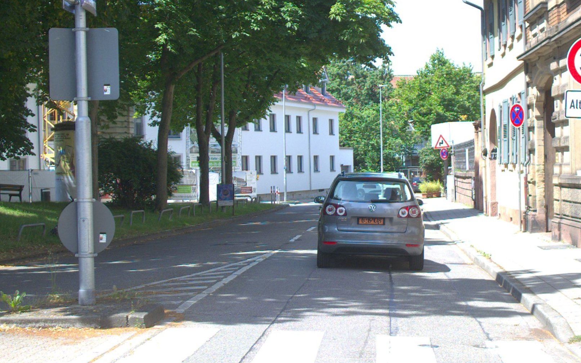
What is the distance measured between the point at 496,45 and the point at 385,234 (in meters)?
24.5

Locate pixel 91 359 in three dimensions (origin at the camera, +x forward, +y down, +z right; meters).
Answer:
(10.00, 1.43, -1.62)

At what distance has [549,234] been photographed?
1162 inches

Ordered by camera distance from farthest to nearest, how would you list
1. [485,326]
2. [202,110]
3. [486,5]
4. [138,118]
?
[138,118], [202,110], [486,5], [485,326]

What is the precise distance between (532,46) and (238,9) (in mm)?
13063

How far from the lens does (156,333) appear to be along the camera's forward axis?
39.1 feet

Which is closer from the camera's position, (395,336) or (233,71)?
(395,336)

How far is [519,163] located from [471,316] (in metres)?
22.7

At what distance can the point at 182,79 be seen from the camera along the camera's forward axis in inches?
1770

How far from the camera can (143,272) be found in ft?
66.3

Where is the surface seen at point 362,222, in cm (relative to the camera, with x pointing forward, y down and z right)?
(1911, 63, 112)

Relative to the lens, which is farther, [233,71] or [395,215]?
[233,71]

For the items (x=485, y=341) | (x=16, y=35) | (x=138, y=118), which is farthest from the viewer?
(x=138, y=118)

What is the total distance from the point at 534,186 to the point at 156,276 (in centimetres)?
1563

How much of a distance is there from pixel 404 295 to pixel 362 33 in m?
26.7

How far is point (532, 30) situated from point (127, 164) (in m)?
18.7

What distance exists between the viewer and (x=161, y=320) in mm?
12448

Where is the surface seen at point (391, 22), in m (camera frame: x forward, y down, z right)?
(43.05, -5.51, 3.52)

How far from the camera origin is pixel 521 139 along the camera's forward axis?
36.0m

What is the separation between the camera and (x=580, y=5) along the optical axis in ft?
80.3

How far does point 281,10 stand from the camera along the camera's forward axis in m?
41.8

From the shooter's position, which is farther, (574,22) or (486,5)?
(486,5)

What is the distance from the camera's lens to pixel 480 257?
78.1 feet
